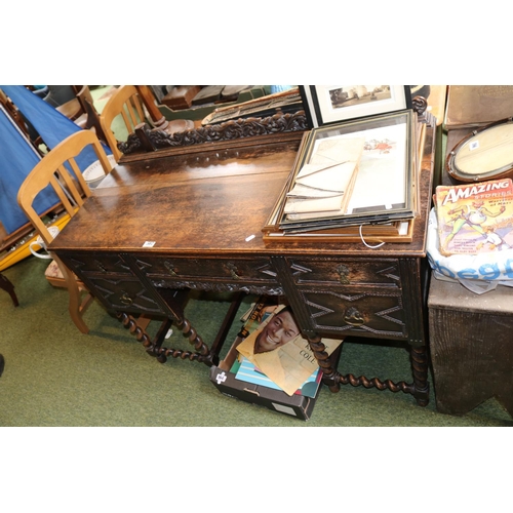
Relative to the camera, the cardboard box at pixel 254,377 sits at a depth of 7.0 feet.
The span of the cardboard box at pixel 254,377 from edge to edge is 1.3 feet.
